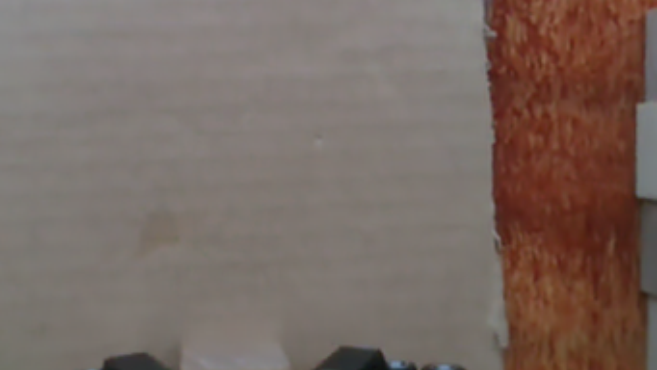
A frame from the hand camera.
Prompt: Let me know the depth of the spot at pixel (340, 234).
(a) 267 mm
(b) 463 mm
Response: (a) 267 mm

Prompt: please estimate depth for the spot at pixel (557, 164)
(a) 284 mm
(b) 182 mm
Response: (a) 284 mm

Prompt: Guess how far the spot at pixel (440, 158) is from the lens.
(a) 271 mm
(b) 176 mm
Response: (a) 271 mm

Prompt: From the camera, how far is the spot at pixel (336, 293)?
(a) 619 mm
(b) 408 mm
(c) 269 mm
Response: (c) 269 mm

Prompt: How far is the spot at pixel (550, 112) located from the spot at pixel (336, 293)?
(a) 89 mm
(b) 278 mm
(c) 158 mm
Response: (a) 89 mm

